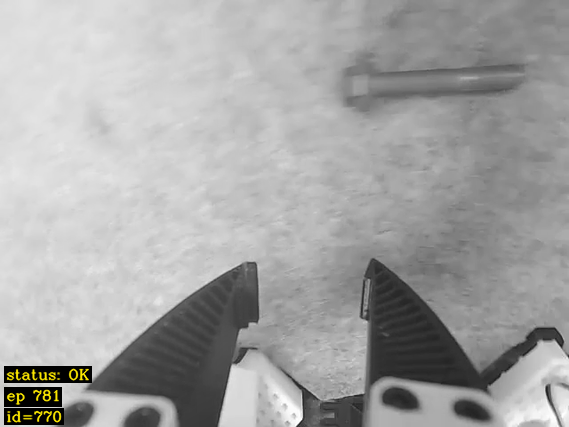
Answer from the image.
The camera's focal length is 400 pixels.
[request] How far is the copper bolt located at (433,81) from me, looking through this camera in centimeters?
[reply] 17.1 cm
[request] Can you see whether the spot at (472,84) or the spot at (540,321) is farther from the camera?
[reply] The spot at (540,321)
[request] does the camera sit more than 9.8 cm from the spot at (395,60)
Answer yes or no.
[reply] Yes
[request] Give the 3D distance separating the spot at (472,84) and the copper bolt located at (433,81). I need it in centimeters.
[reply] 1.7 cm
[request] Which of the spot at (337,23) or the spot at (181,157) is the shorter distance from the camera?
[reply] The spot at (337,23)
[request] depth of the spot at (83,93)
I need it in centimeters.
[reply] 18.2 cm
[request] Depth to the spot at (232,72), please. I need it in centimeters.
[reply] 17.8 cm
